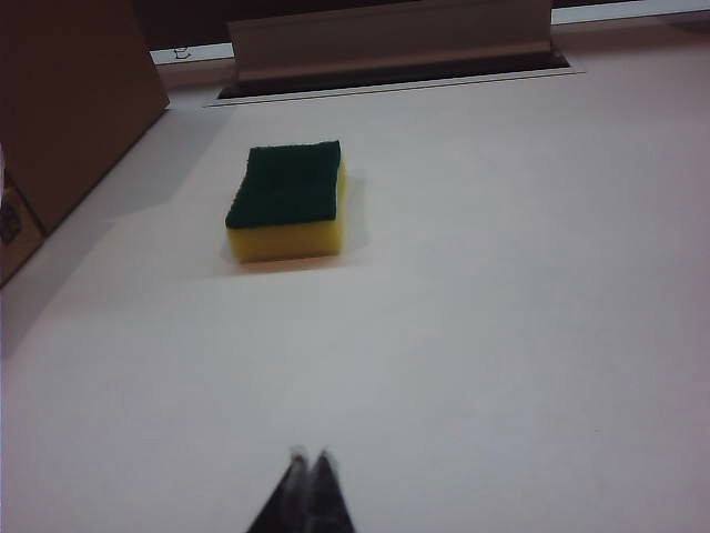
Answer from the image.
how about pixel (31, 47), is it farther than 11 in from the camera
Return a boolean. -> True
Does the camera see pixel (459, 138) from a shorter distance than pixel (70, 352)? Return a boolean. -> False
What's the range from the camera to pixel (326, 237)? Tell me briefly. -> Along the camera's viewing axis, pixel (326, 237) is 12.4 in out.
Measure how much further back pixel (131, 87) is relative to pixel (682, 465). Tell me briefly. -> The difference in camera distance, pixel (131, 87) minus pixel (682, 465), is 11.3 in.
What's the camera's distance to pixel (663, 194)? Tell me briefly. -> The camera is separated from pixel (663, 194) by 13.2 in.
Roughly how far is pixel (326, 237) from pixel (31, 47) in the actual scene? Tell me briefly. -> Pixel (326, 237) and pixel (31, 47) are 10.3 in apart.
